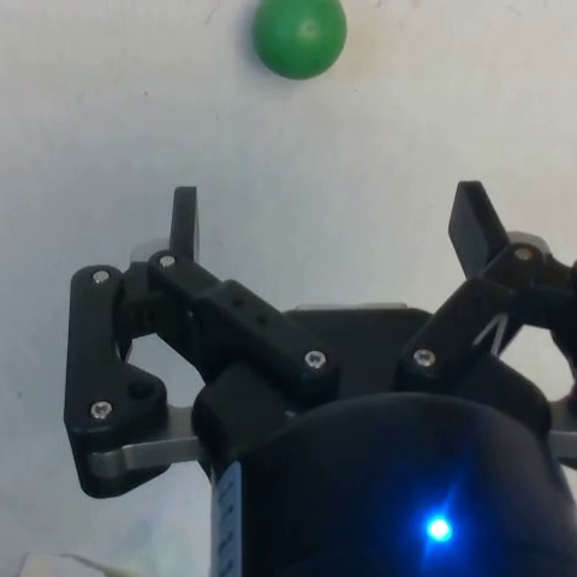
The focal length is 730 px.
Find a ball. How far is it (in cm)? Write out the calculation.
Location: (299, 33)
Edges: (253, 40), (345, 40)
Size in the image = 345 - 253 = 92 px
Physical size ≈ 4.2 cm
Distance from the camera = focal length · physical size / size in the image = 730 · 4.2 / 92 = 33.3 cm
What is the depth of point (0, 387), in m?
0.527
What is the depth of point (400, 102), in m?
0.380
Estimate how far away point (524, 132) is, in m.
0.384
